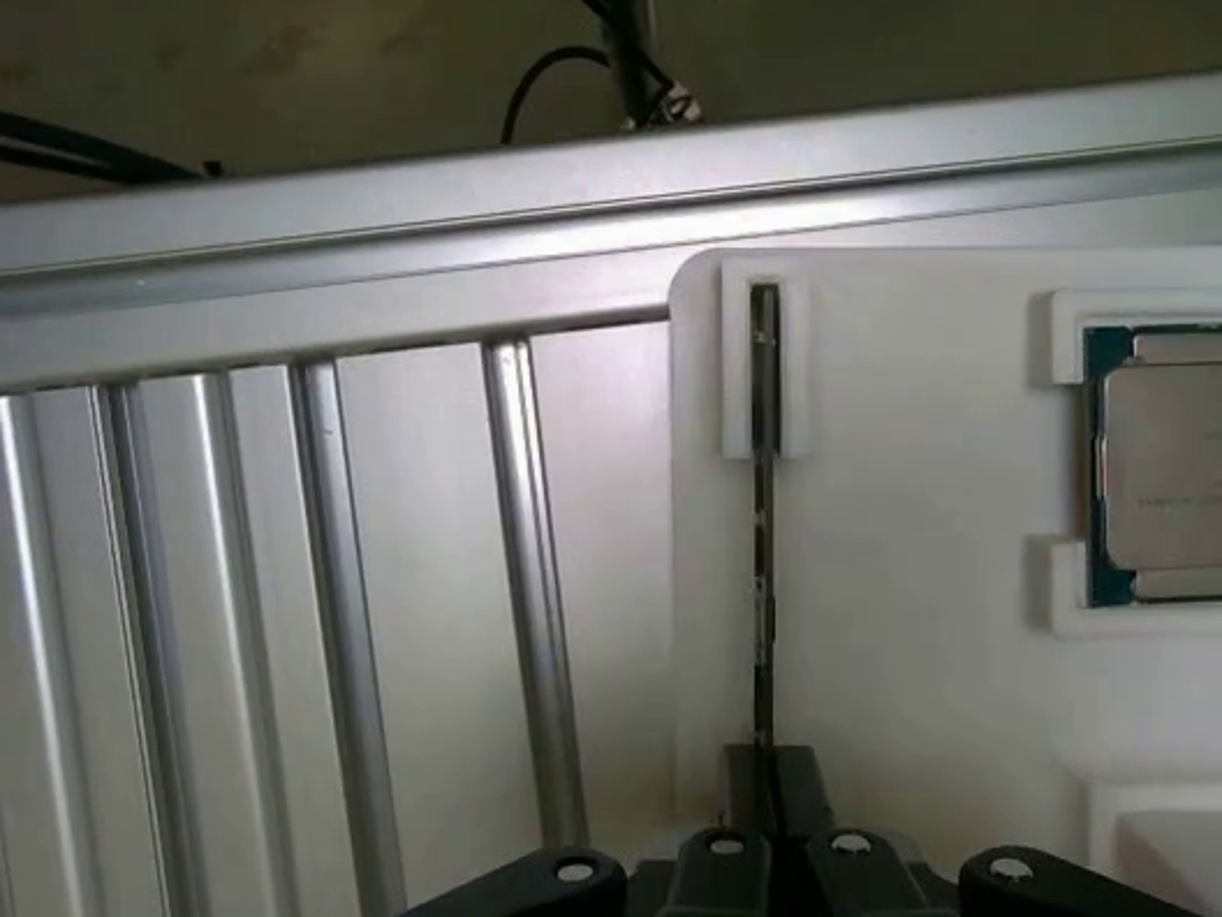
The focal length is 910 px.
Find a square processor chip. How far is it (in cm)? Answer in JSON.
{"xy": [1209, 434], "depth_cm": 16.6}
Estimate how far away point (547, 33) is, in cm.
102.0
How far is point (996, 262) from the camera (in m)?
0.178
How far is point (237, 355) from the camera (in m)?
0.183
